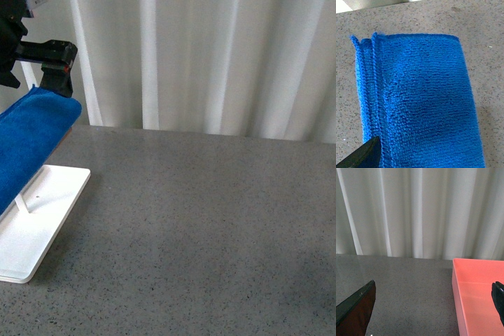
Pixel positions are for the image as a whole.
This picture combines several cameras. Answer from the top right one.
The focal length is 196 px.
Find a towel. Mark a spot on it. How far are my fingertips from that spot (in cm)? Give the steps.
Where the fingertips would meet: at (456, 144), depth ≈ 10.2 cm
Towel: at (423, 131), depth ≈ 13.4 cm
Forward = object depth − fingertip depth = 13.4 − 10.2 = 3.2 cm
Right of the fingertips ≈ -2.0 cm
Down from the fingertips ≈ -0.3 cm
Straight-line distance = √(forward² + right² + down²) = √(3.2² + (-2.0)² + (-0.3)²) = 3.8 cm
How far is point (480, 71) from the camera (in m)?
0.299
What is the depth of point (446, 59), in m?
0.158
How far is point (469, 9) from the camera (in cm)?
32.4
